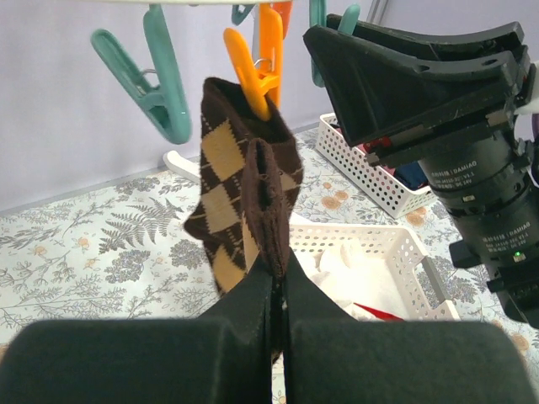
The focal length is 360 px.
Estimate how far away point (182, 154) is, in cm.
75.4
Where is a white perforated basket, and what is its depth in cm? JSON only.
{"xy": [397, 199], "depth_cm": 72.6}
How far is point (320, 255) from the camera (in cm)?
61.9
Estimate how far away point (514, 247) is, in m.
0.244
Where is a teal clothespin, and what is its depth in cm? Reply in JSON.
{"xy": [349, 21], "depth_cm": 22.8}
